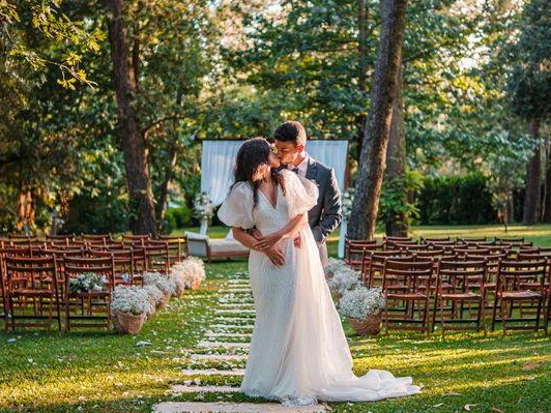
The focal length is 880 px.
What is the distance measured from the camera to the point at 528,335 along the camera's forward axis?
32.9 ft

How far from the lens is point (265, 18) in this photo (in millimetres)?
27253

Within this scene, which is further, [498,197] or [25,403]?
[498,197]

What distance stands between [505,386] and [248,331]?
165 inches

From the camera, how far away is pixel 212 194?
22.2m

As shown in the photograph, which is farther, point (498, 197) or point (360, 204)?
point (498, 197)

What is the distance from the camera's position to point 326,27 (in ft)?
85.9

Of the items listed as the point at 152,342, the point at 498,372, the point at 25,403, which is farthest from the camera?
the point at 152,342

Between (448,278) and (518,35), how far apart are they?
54.6 ft

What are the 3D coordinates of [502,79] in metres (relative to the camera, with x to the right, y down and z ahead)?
(6.90, -3.87, 26.61)

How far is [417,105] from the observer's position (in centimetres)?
2742

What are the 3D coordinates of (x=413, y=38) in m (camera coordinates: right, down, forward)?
(3.84, -4.66, 24.35)

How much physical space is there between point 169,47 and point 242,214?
19636 millimetres

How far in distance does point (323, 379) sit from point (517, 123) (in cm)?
2886

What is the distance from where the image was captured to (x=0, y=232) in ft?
93.9

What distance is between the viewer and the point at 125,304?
33.1ft

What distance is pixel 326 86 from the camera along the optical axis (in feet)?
85.2

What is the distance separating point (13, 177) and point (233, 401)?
71.5 feet

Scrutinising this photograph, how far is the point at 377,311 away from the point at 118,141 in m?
18.4

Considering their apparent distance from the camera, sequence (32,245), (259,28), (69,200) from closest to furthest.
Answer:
1. (32,245)
2. (259,28)
3. (69,200)

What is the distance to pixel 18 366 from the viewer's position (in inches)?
313

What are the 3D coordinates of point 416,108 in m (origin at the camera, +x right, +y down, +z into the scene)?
(4.53, -3.15, 28.09)

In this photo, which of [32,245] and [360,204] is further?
[360,204]
